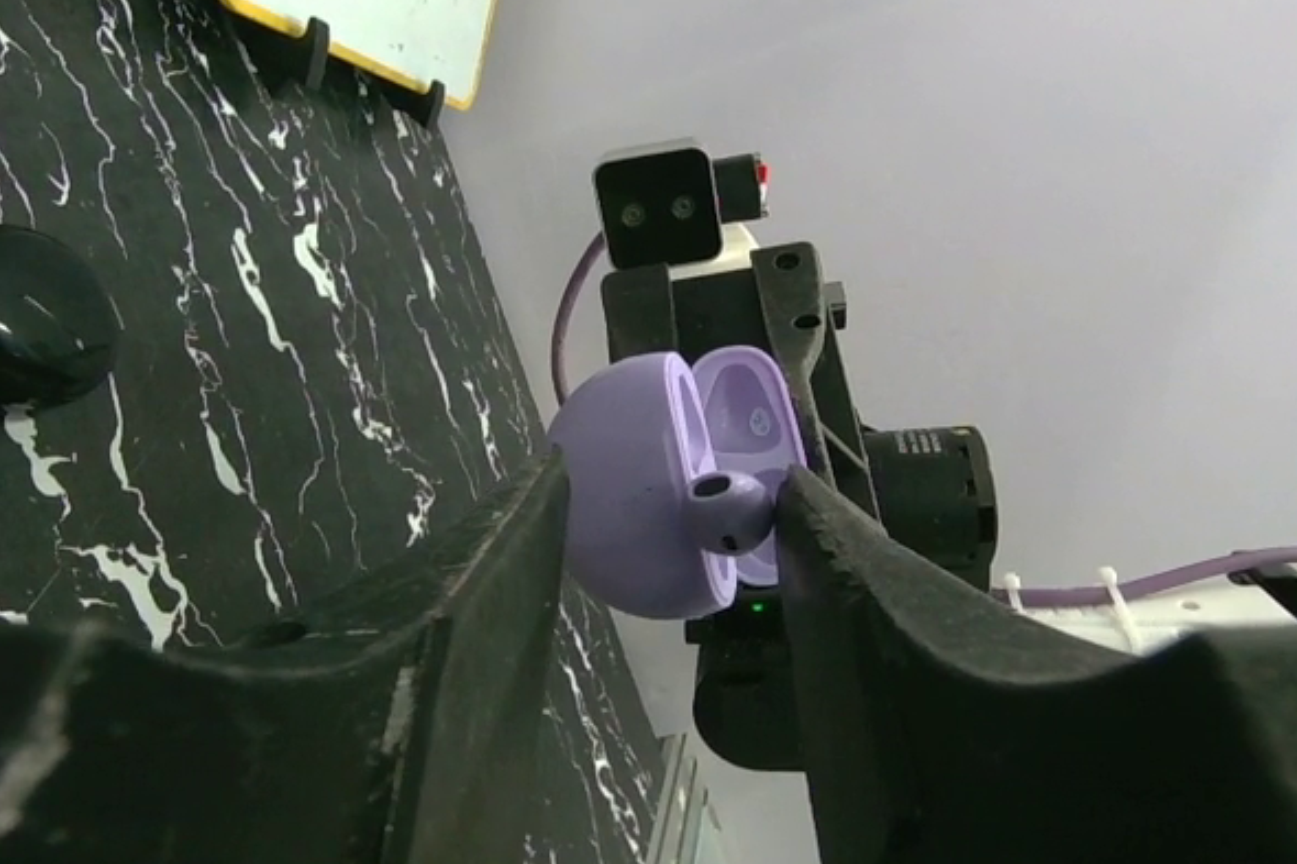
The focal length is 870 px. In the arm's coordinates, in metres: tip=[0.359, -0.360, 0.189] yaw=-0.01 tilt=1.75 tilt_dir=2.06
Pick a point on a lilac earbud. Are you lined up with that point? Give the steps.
Lilac earbud: at (728, 508)
Spot straight below the gripper: left of the picture
Gap right in the picture ≈ 0.007 m
Gap up in the picture ≈ -0.004 m
Picture right, in the arm's axes = (cos(yaw), sin(yaw)) = (cos(-0.01), sin(-0.01)) = (1.000, -0.010)
Picture up, in the arm's axes = (-sin(yaw), cos(yaw)) = (0.010, 1.000)
Move = gap right × picture right + gap up × picture up = 0.007 × (1.000, -0.010) + (-0.004) × (0.010, 1.000) = (0.007, -0.004) m
New position = tip + move = (0.359, -0.360) + (0.007, -0.004) = (0.366, -0.364) m
Distance to move = √(0.007² + (-0.004)²) = 0.008 m
Lined up (within 0.02 m)? 0.008 < 0.02, so yes
